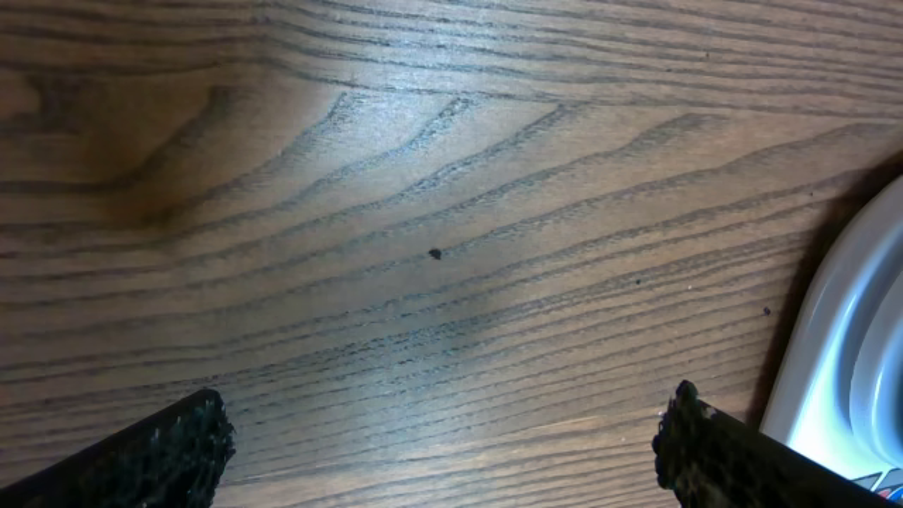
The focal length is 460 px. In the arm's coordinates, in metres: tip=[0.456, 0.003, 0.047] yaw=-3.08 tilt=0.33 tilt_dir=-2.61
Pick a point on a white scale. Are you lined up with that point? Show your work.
White scale: at (835, 404)
Going straight down, the gripper lands at: (400, 311)
Offset right in the image: about 0.189 m
Offset up in the image: about -0.060 m
Image right, in the arm's axes = (cos(yaw), sin(yaw)) = (cos(-3.08), sin(-3.08)) = (-0.998, -0.062)
Image up, in the arm's axes = (-sin(yaw), cos(yaw)) = (0.062, -0.998)
Move = offset right * image right + offset up * image up = 0.189 * (-0.998, -0.062) + (-0.060) * (0.062, -0.998) = (-0.192, 0.048) m
Target = tip + move = (0.456, 0.003) + (-0.192, 0.048) = (0.264, 0.051) m
Distance to move = sqrt((-0.192)^2 + 0.048^2) = 0.198 m
Lined up (within 0.02 m)? 0.198 >= 0.02, so no
